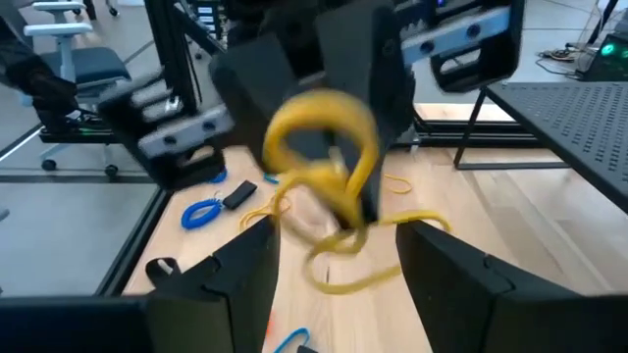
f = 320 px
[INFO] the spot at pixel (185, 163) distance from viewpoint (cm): 16.3
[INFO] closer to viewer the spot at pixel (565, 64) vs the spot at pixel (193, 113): spot at pixel (193, 113)
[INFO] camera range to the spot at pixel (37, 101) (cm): 55.3
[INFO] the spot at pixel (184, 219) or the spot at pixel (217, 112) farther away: spot at pixel (184, 219)
